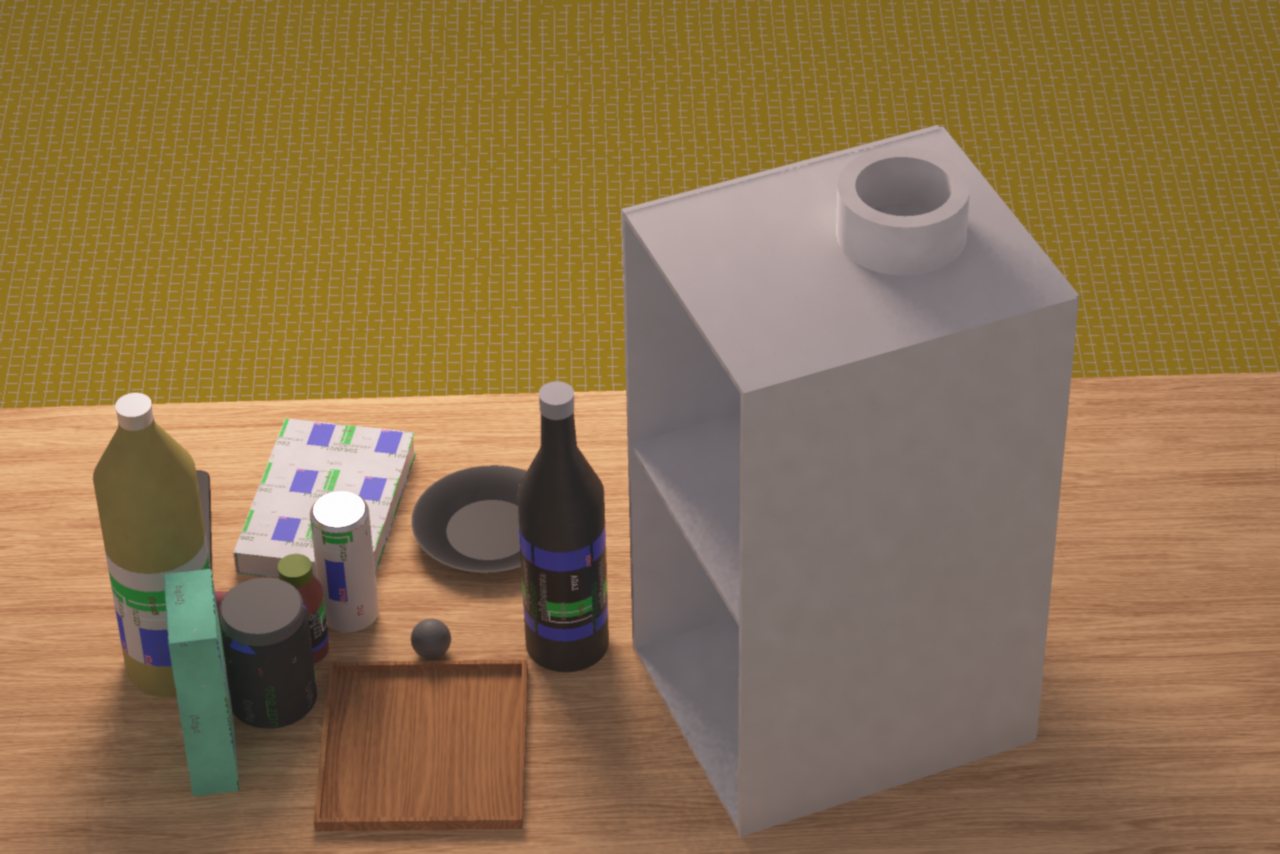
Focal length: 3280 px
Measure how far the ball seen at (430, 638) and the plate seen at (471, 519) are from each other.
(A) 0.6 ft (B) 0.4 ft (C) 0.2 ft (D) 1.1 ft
A
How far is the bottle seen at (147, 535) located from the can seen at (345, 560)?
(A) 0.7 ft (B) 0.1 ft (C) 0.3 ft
A
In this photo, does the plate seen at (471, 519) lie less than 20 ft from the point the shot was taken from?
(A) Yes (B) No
A
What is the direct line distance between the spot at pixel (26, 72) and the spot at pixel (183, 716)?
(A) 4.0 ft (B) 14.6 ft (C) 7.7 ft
C
